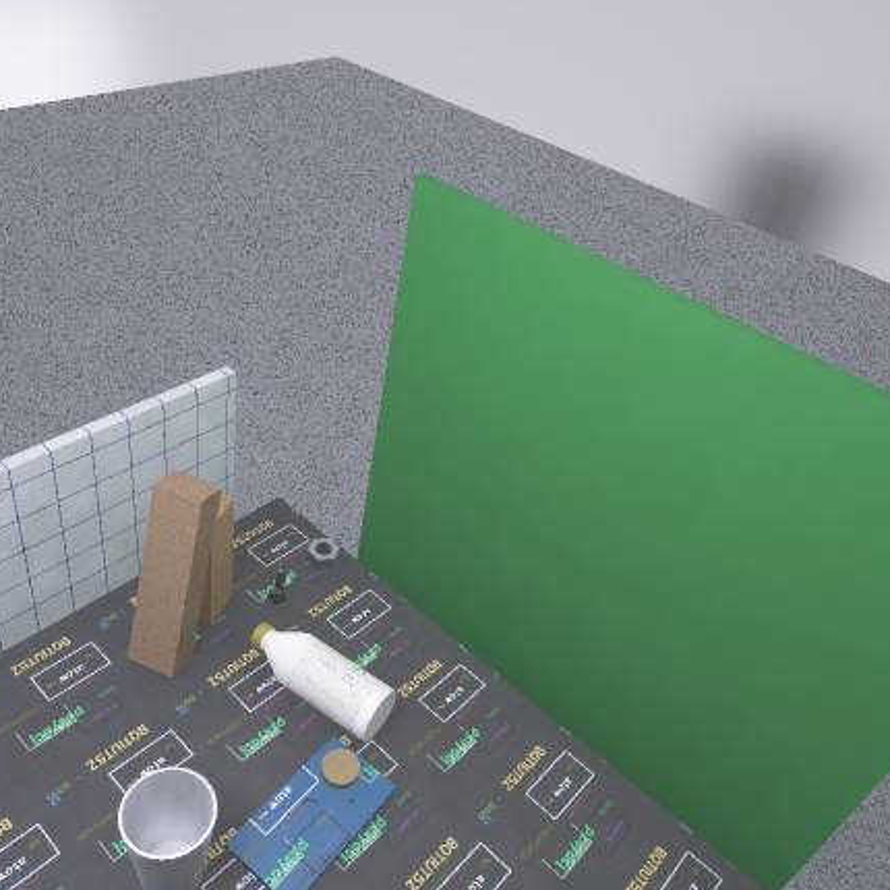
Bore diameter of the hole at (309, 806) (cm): 1.8
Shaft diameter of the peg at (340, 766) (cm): 4.2
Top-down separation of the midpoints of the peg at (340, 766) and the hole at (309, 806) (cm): 5.2
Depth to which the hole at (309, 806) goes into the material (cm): 0.4
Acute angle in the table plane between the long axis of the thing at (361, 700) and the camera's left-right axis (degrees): 31
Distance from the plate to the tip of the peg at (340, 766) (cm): 1.0
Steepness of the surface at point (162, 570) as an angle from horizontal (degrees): 73
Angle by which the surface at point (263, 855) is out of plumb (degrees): 90
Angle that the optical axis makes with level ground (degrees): 38
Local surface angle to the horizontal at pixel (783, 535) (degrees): 90
